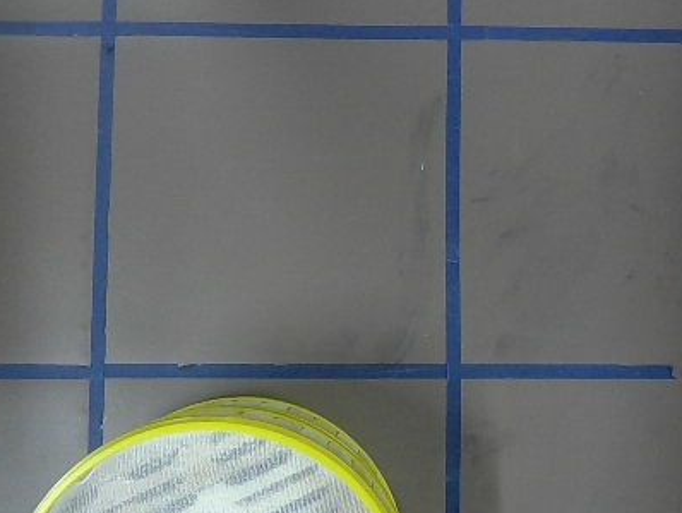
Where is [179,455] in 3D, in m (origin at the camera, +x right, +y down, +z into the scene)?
(-0.093, 0.115, 0.460)

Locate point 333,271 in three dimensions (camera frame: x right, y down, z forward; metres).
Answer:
(-0.005, 0.011, 0.554)

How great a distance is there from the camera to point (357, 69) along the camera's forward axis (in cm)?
56.5

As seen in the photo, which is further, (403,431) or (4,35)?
(4,35)

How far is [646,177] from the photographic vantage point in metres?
0.549

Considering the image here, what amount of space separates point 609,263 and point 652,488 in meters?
0.159

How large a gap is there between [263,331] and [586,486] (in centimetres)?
24.9

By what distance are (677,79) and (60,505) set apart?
48.6 cm

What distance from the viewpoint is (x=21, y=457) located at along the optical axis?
1.817 ft

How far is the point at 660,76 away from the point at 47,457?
50.4 cm

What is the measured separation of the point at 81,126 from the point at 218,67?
103 mm

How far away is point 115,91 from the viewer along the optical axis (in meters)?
0.572

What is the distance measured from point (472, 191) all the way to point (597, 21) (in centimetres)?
15.2

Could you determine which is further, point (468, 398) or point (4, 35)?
point (4, 35)

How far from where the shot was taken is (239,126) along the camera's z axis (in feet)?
1.856

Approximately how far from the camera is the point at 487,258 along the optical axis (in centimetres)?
55.0

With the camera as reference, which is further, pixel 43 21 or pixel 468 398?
pixel 43 21

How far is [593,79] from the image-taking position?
1.826 ft

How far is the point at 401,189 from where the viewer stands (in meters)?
0.557

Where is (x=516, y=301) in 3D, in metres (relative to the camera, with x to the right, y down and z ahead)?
(0.123, 0.031, 0.546)

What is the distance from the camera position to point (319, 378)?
548 millimetres
